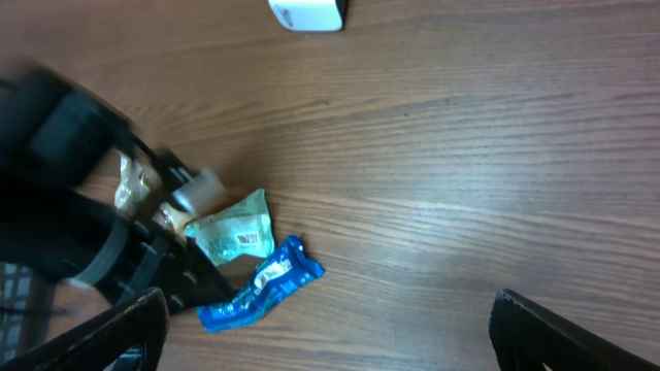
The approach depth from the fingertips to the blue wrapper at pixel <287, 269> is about 9.3 inches.
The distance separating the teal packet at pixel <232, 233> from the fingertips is 13.3 inches.
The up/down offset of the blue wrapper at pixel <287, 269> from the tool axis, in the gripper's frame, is 7.0 inches down.
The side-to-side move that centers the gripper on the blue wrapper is 1.9 inches left.
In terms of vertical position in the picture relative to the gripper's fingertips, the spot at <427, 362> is further down.
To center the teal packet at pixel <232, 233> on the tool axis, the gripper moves 4.6 inches left and 6.1 inches down.
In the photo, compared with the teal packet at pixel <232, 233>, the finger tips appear lower.
